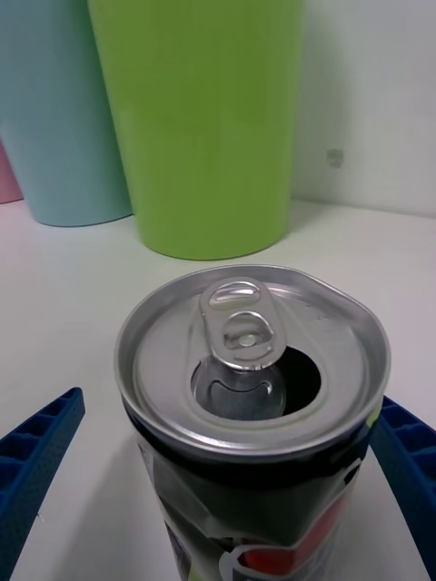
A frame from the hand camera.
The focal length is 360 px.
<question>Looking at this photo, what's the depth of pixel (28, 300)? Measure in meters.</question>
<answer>~0.27 meters.</answer>
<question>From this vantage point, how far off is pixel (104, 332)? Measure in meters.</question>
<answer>~0.23 meters.</answer>
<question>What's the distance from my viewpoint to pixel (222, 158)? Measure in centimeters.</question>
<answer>~26 centimeters.</answer>
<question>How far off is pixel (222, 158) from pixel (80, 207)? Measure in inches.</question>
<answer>~7 inches.</answer>
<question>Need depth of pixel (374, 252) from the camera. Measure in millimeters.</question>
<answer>~299 millimeters.</answer>
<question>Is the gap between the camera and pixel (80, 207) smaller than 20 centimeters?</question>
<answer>No.</answer>
